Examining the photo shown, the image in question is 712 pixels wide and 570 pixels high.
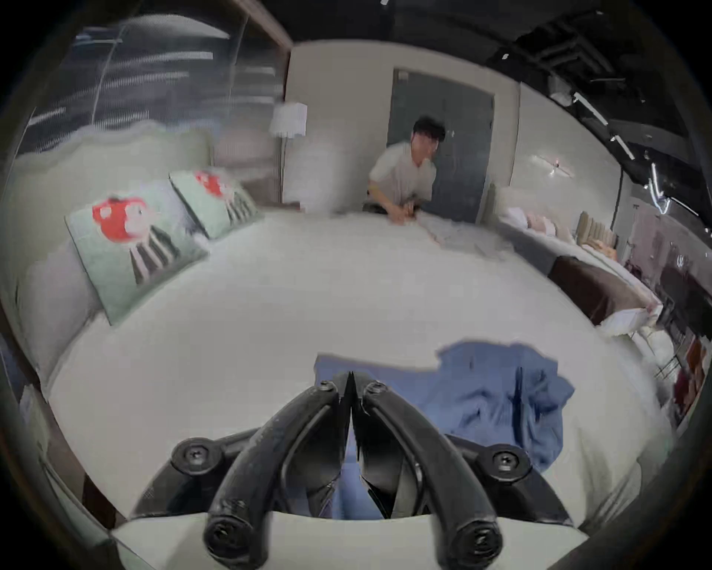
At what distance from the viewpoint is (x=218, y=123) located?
1.081m

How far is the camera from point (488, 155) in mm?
2171

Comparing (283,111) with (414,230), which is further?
(283,111)

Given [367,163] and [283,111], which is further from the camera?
[367,163]

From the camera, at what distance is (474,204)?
257.2cm

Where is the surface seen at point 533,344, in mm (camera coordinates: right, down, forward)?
(409, 138, 362)

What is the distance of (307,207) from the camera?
2.591 meters

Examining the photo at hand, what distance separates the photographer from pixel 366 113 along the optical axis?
2008 millimetres

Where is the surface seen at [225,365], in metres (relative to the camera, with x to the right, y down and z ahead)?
(-0.206, 0.128, 0.275)

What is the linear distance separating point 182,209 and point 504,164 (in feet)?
11.591

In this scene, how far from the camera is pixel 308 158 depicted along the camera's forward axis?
7.457 feet

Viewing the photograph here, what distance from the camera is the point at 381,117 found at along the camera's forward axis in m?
2.029

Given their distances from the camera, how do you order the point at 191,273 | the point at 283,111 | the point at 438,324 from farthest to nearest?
the point at 283,111 → the point at 191,273 → the point at 438,324

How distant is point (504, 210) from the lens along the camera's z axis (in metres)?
2.298

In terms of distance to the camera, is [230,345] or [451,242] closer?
[230,345]

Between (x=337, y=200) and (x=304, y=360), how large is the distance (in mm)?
2549

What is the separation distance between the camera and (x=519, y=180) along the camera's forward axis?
224.8 centimetres

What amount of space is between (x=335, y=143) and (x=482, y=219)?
225.8cm

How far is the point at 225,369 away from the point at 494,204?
3.140m

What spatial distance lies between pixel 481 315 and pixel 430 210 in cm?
254.8

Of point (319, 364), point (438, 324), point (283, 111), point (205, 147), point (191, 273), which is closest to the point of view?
point (319, 364)

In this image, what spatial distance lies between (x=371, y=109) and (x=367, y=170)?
31.71 inches

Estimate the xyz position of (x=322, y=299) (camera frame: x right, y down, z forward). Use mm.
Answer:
(-73, 32, 449)
